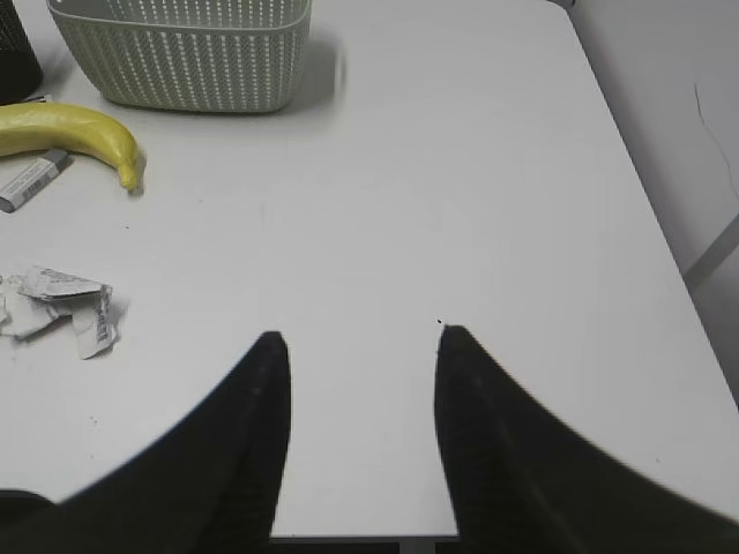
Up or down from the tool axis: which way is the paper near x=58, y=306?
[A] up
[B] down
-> B
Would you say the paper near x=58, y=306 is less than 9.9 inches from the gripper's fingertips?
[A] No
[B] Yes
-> A
